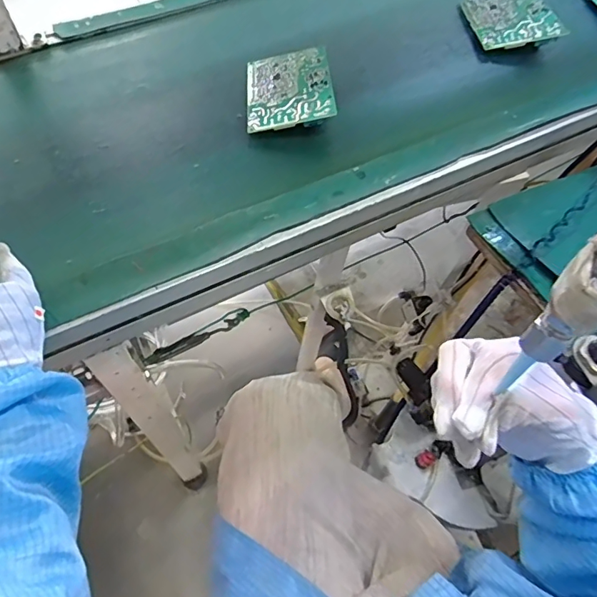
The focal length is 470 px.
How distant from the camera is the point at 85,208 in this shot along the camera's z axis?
453 mm

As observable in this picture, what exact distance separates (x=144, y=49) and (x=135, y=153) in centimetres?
22.1

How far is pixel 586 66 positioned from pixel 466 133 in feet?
0.698

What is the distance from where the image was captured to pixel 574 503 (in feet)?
1.134

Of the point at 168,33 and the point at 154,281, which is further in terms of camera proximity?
the point at 168,33

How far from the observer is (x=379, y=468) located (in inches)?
26.79

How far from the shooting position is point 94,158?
1.610ft

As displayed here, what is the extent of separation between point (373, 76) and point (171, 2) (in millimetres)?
317

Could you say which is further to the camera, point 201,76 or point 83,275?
point 201,76

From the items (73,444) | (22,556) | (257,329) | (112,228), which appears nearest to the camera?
(22,556)

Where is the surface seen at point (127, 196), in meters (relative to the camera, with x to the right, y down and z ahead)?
(-0.178, -0.107, 0.464)

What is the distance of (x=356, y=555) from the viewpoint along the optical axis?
0.536 m

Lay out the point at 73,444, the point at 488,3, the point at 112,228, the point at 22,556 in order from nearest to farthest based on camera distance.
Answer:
the point at 22,556
the point at 73,444
the point at 112,228
the point at 488,3

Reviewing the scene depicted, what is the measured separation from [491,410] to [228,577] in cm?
34.4

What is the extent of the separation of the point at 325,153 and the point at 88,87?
33.6 cm

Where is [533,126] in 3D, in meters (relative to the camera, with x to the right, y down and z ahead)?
(0.266, -0.199, 0.542)

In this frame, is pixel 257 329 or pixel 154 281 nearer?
pixel 154 281

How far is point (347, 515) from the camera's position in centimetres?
55.5

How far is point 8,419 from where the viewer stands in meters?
0.319

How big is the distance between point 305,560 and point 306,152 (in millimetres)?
433

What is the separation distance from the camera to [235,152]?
1.642ft

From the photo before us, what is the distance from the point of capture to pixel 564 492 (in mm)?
351

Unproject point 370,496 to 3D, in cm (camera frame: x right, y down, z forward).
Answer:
(8.1, 22.8, 58.6)
